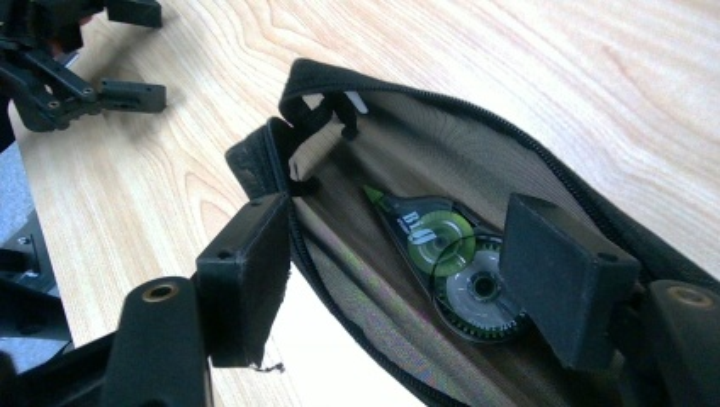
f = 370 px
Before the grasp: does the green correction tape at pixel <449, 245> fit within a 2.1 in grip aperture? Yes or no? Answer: Yes
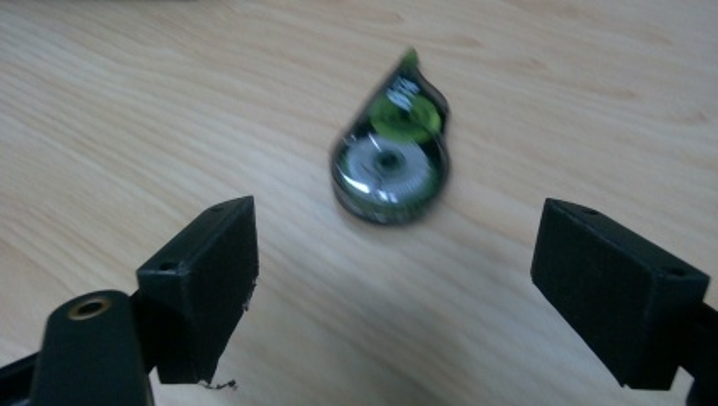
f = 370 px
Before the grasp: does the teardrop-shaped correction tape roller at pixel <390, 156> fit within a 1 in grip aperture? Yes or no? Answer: No
